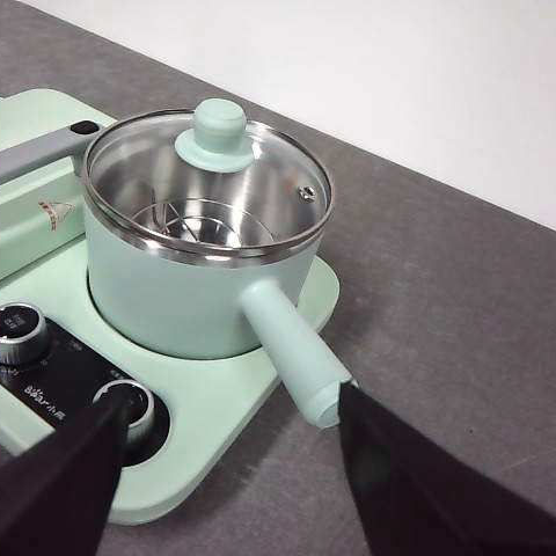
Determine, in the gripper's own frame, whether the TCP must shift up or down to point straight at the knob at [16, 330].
Down
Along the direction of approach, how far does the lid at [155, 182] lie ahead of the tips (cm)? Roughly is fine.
~26cm
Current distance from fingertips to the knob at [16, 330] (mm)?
~220mm
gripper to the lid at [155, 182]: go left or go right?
Left
